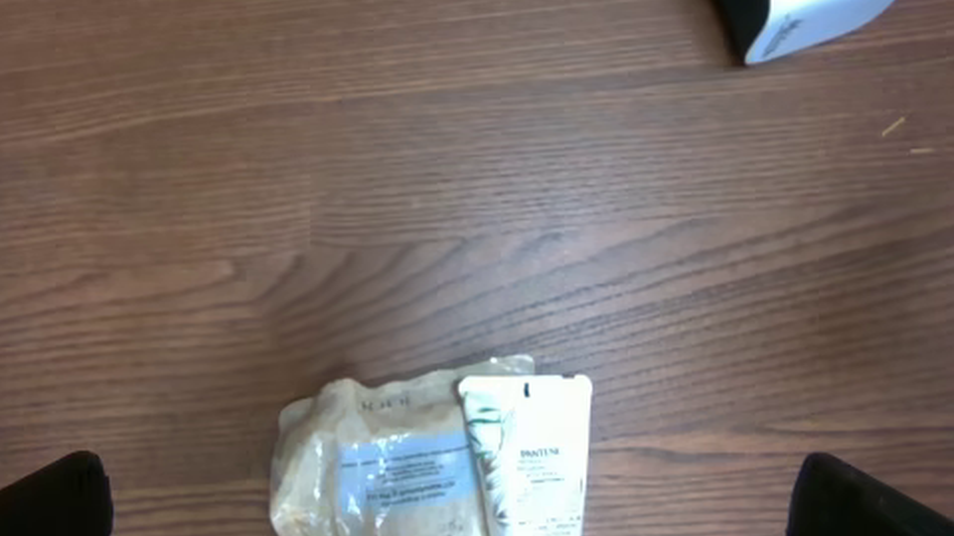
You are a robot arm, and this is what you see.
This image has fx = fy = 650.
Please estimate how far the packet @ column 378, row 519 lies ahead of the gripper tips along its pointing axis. 16.4 cm
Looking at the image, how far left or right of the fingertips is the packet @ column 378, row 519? left 3.1 cm
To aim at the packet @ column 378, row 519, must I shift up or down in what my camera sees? down
